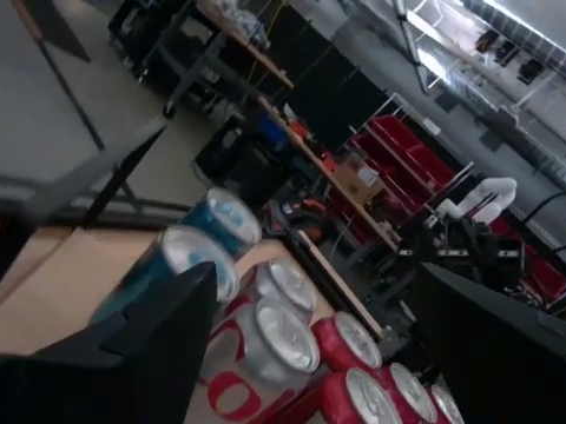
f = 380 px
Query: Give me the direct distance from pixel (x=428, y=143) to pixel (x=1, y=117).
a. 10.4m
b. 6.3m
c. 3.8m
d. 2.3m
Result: c. 3.8m
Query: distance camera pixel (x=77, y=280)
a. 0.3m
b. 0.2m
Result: a. 0.3m
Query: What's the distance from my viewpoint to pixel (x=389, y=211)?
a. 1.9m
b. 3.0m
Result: b. 3.0m
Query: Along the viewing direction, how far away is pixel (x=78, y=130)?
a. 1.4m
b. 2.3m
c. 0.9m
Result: b. 2.3m
